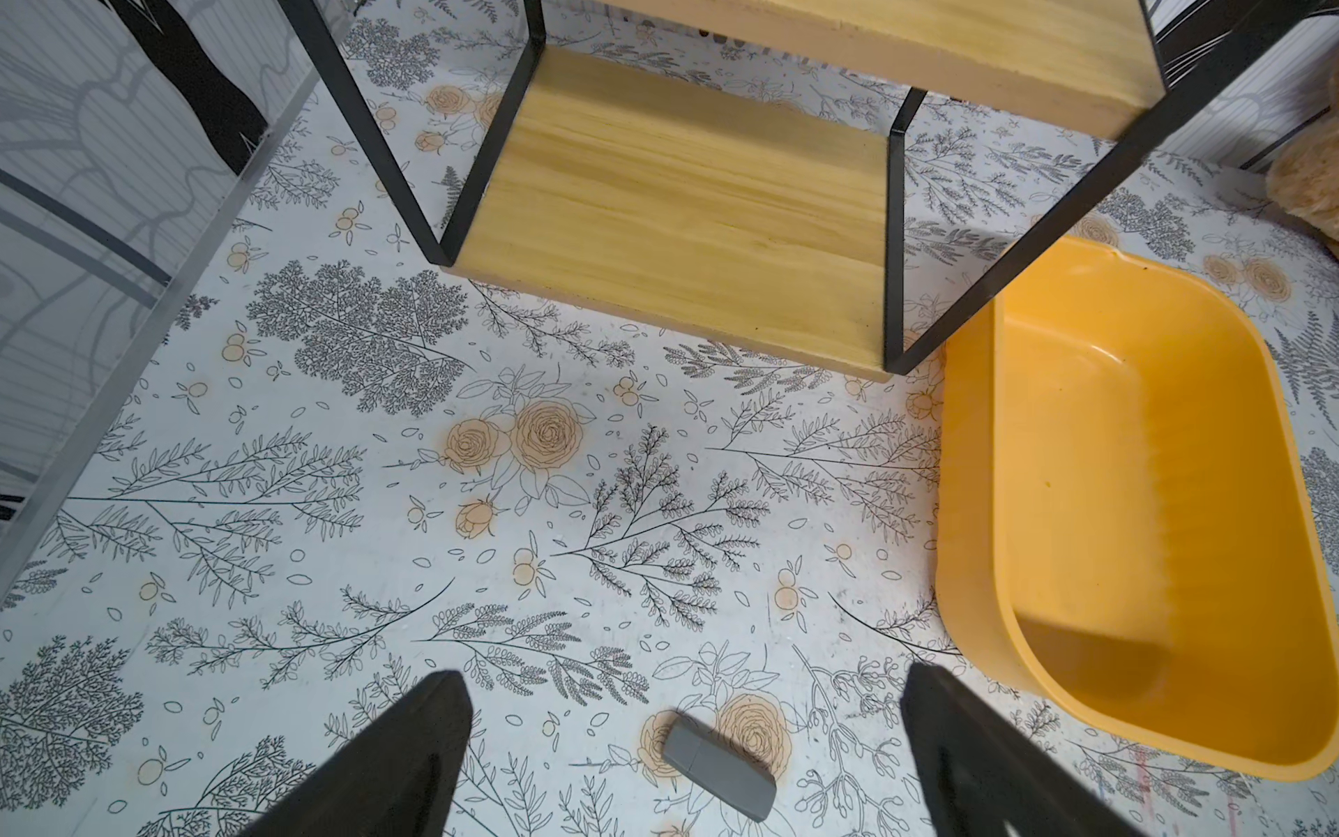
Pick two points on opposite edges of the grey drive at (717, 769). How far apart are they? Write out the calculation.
Physical size ≈ 5.4 cm
Edge pixels: (668, 735), (771, 806)
Size in the image = √((771 − 668)² + (806 − 735)²) = 125 px
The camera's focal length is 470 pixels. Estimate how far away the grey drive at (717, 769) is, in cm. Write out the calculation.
Depth = focal length × physical size ÷ size in the image = 470 × 5.4 ÷ 125 = 20.3 cm
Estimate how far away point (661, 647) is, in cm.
23.5
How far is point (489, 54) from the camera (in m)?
0.358
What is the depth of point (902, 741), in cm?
23.4
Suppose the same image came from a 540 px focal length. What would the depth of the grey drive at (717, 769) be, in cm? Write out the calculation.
Depth = focal length × physical size ÷ size in the image = 540 × 5.4 ÷ 125 = 23.3 cm
